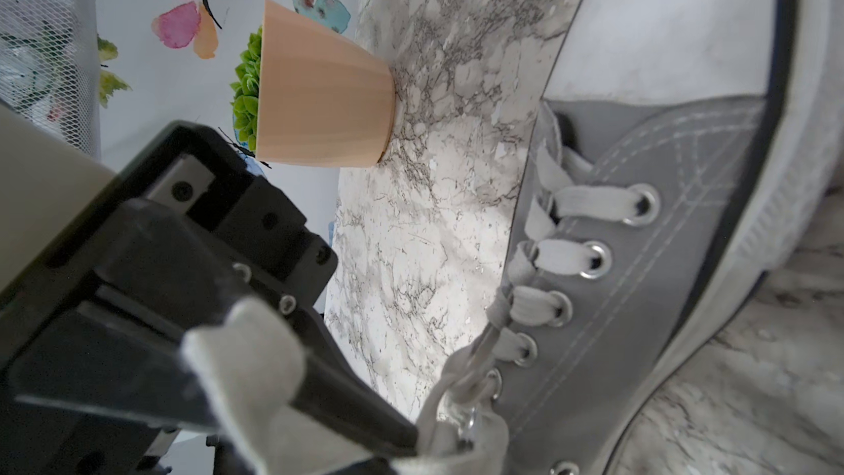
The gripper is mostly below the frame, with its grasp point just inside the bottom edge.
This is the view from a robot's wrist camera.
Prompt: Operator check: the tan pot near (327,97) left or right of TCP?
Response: left

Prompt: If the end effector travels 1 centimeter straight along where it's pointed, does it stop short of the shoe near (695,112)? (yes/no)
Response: yes

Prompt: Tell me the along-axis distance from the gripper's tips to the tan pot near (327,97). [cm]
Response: about 28.3 centimeters

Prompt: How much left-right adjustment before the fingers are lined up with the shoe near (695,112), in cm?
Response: right 5.4 centimeters

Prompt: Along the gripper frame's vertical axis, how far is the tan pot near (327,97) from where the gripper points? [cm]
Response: up 8.4 centimeters

